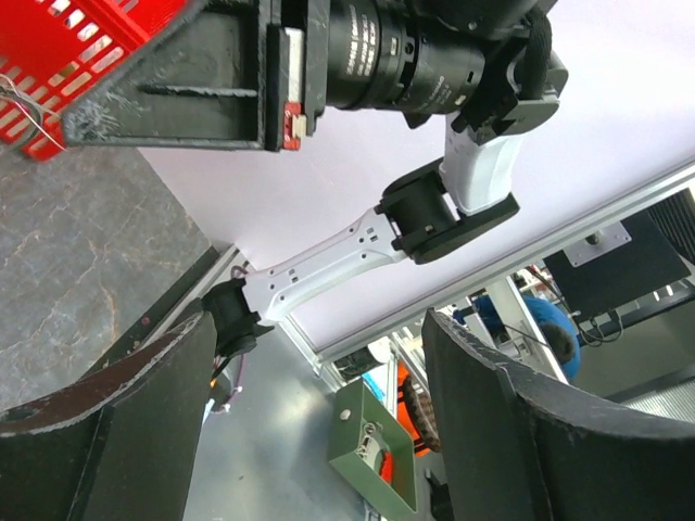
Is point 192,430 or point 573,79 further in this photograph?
point 573,79

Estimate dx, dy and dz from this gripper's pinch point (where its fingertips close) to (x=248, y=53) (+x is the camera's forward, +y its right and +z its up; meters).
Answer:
(0.053, -0.034, 0.109)

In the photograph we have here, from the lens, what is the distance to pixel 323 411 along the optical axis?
89.3 cm

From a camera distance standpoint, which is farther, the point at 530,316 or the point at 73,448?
the point at 530,316

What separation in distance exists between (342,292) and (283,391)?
222mm

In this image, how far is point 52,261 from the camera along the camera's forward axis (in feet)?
1.734

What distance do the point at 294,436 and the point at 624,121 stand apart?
2.395 ft

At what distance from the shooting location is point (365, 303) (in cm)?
92.4

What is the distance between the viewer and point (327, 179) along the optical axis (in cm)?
83.8

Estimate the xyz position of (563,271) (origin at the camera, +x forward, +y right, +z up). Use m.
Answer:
(0.976, 0.439, -0.024)

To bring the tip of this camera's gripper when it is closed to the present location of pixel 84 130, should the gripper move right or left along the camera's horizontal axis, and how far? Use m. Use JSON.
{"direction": "left", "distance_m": 0.096}

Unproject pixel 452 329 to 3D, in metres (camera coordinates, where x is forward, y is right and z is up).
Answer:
(0.123, 0.027, -0.018)

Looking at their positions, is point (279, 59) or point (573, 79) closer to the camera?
point (279, 59)

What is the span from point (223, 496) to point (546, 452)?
23.82 inches

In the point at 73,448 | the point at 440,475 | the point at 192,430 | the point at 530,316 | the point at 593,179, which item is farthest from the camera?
the point at 440,475

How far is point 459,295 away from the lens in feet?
2.882

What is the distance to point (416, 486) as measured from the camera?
2.963 ft

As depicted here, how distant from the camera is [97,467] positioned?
6.7 cm

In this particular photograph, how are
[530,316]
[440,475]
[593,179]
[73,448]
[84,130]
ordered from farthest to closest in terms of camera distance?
[440,475] → [530,316] → [593,179] → [84,130] → [73,448]

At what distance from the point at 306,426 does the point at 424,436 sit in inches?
43.58

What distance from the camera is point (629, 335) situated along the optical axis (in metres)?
4.656

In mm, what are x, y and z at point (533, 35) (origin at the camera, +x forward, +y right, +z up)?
(253, 99, 120)

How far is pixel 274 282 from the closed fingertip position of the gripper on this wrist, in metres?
0.411

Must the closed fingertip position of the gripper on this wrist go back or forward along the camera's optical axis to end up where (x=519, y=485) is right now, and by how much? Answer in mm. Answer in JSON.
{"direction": "back", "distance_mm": 71}

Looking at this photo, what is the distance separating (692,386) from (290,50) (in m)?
5.224

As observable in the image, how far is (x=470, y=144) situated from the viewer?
0.372m

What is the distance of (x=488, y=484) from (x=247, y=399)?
0.667 meters
